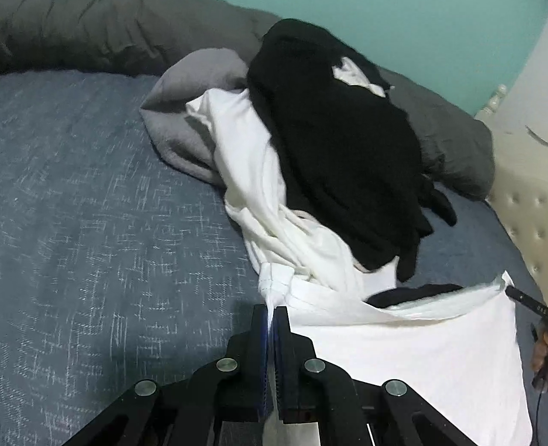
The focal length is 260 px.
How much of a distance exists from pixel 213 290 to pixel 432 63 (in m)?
1.130

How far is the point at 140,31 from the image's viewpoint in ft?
1.050

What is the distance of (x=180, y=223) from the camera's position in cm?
21.1

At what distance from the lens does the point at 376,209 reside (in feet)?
0.858

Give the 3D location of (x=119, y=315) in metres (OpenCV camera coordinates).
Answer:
(-0.097, 0.056, 0.138)

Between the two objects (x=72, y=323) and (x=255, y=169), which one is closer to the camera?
(x=72, y=323)

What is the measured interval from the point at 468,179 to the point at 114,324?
1.021m

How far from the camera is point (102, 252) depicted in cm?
16.1

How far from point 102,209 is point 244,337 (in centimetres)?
16.9

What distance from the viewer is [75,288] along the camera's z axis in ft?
0.437

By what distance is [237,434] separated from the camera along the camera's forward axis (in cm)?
11.6

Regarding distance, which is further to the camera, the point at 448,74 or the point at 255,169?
the point at 448,74

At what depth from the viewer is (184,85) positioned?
0.946 ft

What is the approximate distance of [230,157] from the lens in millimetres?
225

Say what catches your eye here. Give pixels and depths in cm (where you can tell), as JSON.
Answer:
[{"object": "white shirt", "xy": [417, 353]}, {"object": "bed", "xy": [66, 216], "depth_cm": 16.3}, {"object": "grey garment", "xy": [176, 131], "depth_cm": 25.9}, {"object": "grey duvet", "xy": [66, 19]}]

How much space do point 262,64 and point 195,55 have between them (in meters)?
0.103

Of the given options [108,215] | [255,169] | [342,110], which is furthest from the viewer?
[342,110]

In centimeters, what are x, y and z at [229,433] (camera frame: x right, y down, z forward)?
(-2.5, 12.0, 11.5)
